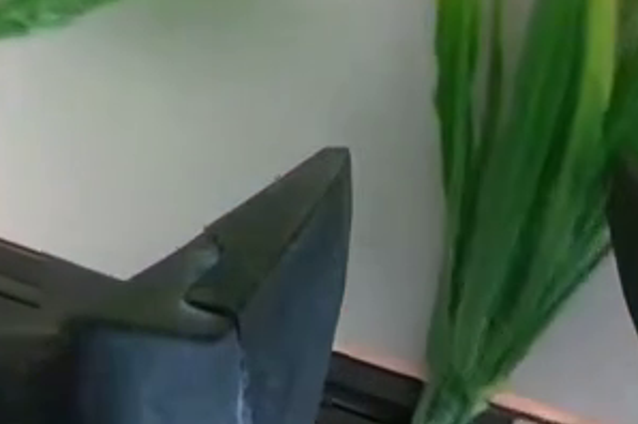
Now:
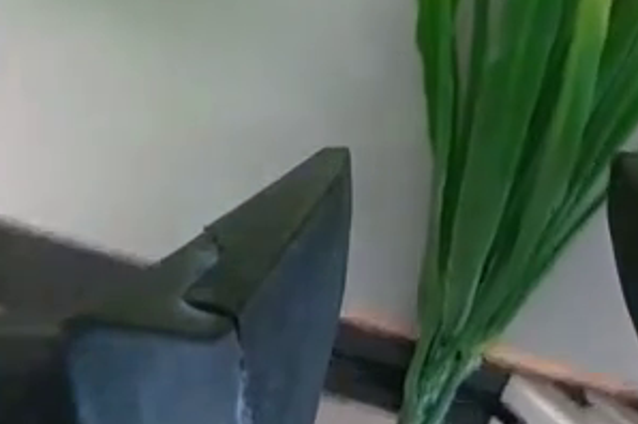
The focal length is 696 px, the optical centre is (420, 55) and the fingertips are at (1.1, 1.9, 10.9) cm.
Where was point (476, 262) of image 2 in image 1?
[484, 304]
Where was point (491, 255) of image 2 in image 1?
[498, 299]
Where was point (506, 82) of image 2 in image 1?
[517, 139]
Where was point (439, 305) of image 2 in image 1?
[448, 348]
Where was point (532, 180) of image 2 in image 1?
[539, 230]
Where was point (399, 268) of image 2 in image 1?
[408, 313]
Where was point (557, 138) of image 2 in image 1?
[564, 190]
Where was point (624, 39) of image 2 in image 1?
[629, 102]
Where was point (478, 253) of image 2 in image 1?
[486, 295]
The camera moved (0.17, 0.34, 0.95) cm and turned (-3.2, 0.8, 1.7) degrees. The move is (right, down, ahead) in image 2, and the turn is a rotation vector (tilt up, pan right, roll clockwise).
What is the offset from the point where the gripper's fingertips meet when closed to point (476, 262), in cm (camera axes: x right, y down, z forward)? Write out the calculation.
In image 1: (484, 304)
Lens distortion: small
Corrected for the turn = (484, 304) rotated by (3.2, -0.8, -1.7) degrees = (480, 259)
Parallax in x = 480 - 476 = 4 px, too small to triangulate
Depth ≈ 12.7 cm
Right of the camera = (x - centre x) · depth / focal length = (476 - 420) · 12.7 / 696 = 1.0 cm
Down from the camera = (y - centre y) · depth / focal length = (262 - 55) · 12.7 / 696 = 3.8 cm
From the fingertips = (right, down, depth) - fingertips = (1.0, 3.8, 12.7) - (1.1, 1.9, 10.9) = (-0.1, 1.9, 1.8) cm
Between the fingers? no
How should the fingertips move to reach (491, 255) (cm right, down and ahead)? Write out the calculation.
In image 1: (498, 299)
Lens distortion: small
Corrected for the turn = (498, 299) rotated by (3.2, -0.8, -1.7) degrees = (493, 254)
Parallax in x = 493 - 491 = 2 px, too small to triangulate
Depth ≈ 12.8 cm
Right of the camera = (x - centre x) · depth / focal length = (491 - 420) · 12.8 / 696 = 1.3 cm
Down from the camera = (y - centre y) · depth / focal length = (255 - 55) · 12.8 / 696 = 3.7 cm
From the fingertips = (right, down, depth) - fingertips = (1.3, 3.7, 12.8) - (1.1, 1.9, 10.9) = (0.2, 1.8, 1.9) cm
Between the fingers? no
